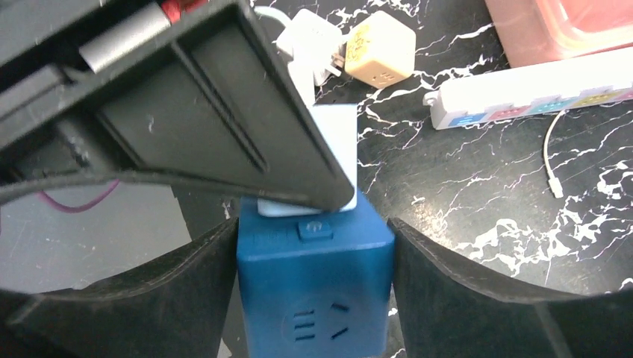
[request] What's the forward offset of the plug at pixel x=381, y=42 from the fingertips along the tool axis?
[reply] 24.0 centimeters.
[request] left or right of the jaws: the plug at pixel x=381, y=42
[reply] Right.
